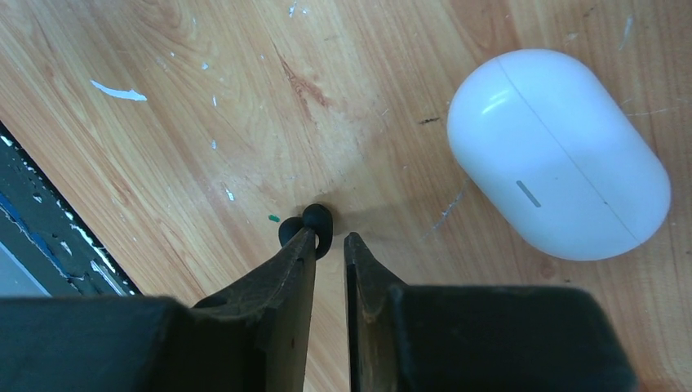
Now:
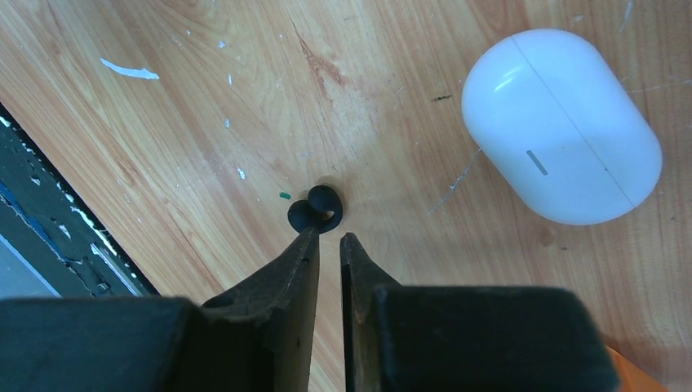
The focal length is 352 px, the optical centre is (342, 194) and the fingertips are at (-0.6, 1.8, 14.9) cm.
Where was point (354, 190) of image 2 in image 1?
[342, 214]
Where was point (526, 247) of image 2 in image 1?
[526, 278]
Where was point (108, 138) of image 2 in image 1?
[101, 158]
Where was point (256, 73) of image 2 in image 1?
[240, 94]
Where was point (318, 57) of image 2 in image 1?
[300, 78]
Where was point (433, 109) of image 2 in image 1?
[421, 131]
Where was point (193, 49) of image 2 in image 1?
[178, 71]
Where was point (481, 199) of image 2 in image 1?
[475, 226]
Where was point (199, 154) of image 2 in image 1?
[188, 175]
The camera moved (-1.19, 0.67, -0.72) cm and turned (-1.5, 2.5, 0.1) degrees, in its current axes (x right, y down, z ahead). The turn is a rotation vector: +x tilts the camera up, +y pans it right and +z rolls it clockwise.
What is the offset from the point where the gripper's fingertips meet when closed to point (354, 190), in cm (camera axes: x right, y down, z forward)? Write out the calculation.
Same point in image 1: (342, 214)
Lens distortion: small
Without the rotation = (342, 214) rotated by (1.5, -2.5, -0.1) degrees = (327, 205)
Disparity in x = 327 − 354 = -27 px
Pixels from centre = 327 − 342 = -15 px
Depth = (focal length × move right − pixels from centre × move ahead) / disparity = (352 × (-1.19) − (-15) × (-0.72)) / (-27) = (-418.88 − 10.8) / (-27) = -429.68 / (-27) = 15.9 cm
Right of the camera = (x − centre x) × depth / focal length = (354 − 342) × 15.9 / 352 = 0.5 cm
Down from the camera = (y − centre y) × depth / focal length = (190 − 194) × 15.9 / 352 = -0.2 cm
Offset = (right, down, depth) − fingertips = (0.5, -0.2, 15.9) − (-0.6, 1.8, 14.9) = (1.1, -2.0, 1.0) cm
Would the fingertips close on that exact spot? no
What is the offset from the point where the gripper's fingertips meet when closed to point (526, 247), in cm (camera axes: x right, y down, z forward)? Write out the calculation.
Same point in image 1: (526, 278)
Lens distortion: small
Without the rotation = (526, 278) rotated by (1.5, -2.5, -0.1) degrees = (506, 266)
Disparity in x = 506 − 526 = -20 px
Pixels from centre = 506 − 342 = 164 px
Depth = (focal length × move right − pixels from centre × move ahead) / disparity = (352 × (-1.19) − 164 × (-0.72)) / (-20) = (-418.88 − (-118.08)) / (-20) = -300.8 / (-20) = 15.0 cm
Right of the camera = (x − centre x) × depth / focal length = (526 − 342) × 15.0 / 352 = 7.8 cm
Down from the camera = (y − centre y) × depth / focal length = (247 − 194) × 15.0 / 352 = 2.3 cm
Offset = (right, down, depth) − fingertips = (7.8, 2.3, 15.0) − (-0.6, 1.8, 14.9) = (8.4, 0.5, 0.1) cm
Would the fingertips close on that exact spot? no
